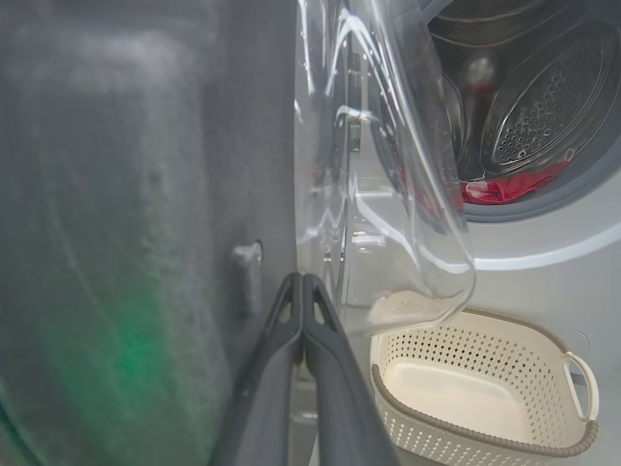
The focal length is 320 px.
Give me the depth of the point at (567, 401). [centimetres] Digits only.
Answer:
42.3
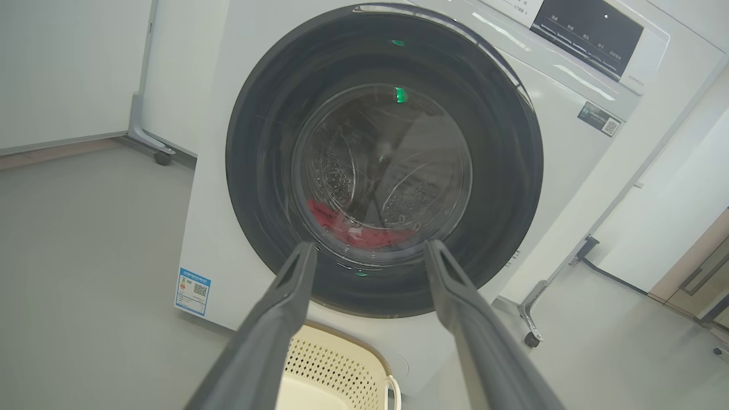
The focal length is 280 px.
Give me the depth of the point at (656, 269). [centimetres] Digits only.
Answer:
263.5
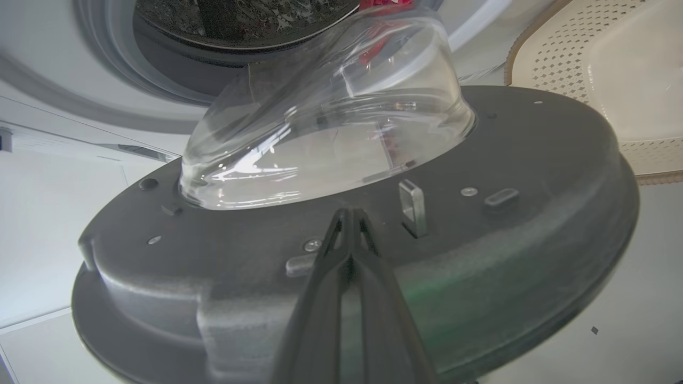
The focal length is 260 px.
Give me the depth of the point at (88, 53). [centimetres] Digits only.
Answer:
19.0
